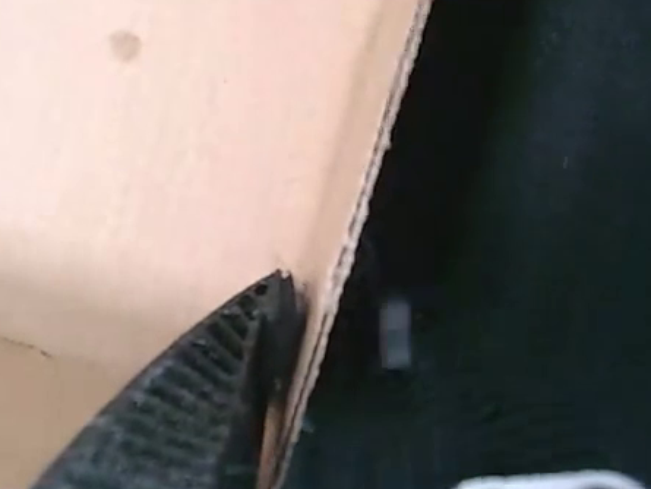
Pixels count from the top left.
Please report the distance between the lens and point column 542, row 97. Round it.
6 in
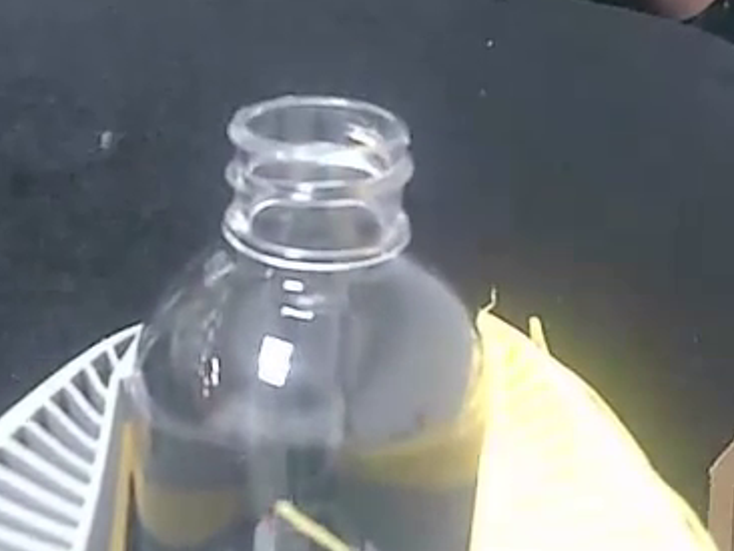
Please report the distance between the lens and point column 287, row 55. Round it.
13 in
